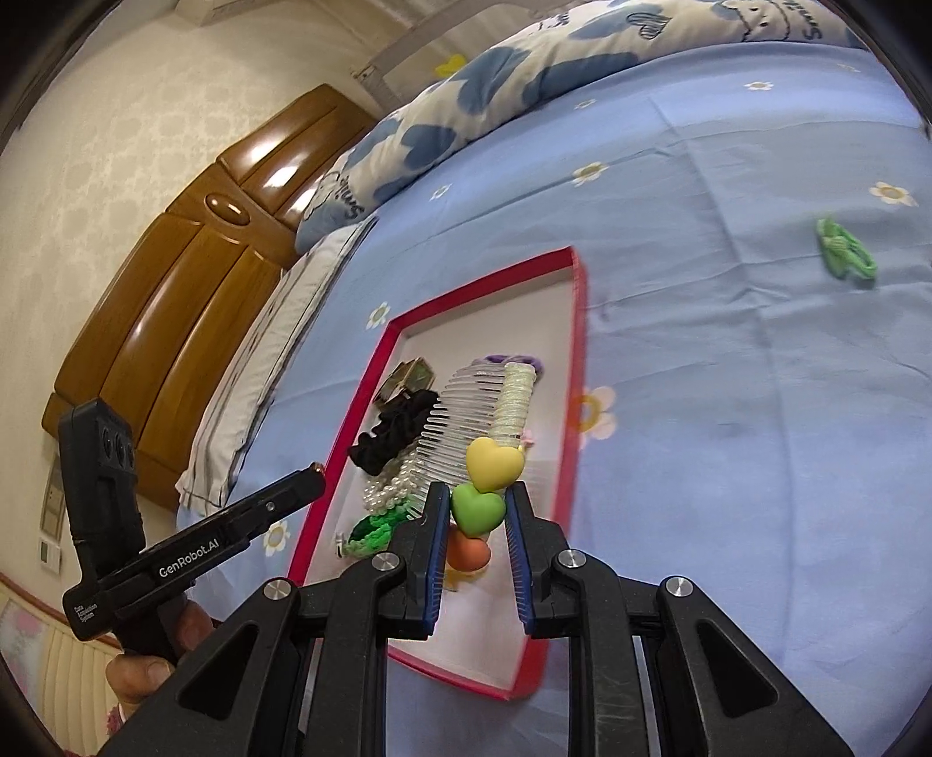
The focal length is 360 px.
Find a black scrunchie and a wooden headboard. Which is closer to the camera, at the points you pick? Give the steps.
Black scrunchie: pixel (402, 418), depth ≈ 25.7 cm
Wooden headboard: pixel (208, 287), depth ≈ 82.2 cm
Compare the depths: 25.7 < 82.2
Closer: black scrunchie
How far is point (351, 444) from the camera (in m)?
0.312
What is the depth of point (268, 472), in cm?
43.5
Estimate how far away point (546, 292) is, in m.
0.276
